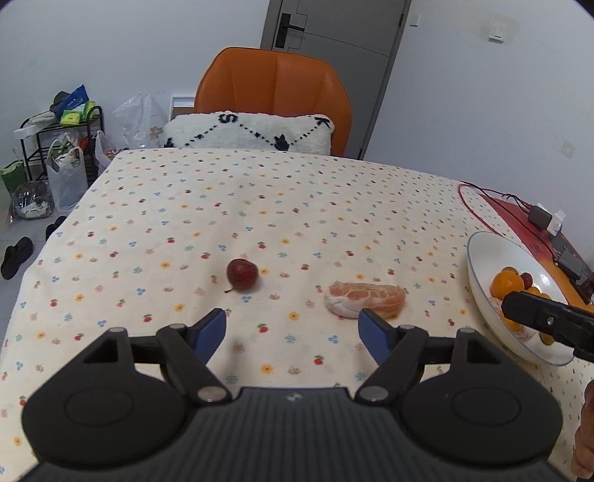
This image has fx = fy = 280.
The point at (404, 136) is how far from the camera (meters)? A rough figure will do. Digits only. 1.51
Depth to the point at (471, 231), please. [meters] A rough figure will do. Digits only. 0.38
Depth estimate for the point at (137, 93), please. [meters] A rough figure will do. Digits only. 1.35
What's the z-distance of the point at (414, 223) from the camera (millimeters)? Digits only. 355
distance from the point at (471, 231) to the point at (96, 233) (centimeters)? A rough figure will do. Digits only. 51
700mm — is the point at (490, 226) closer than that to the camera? yes
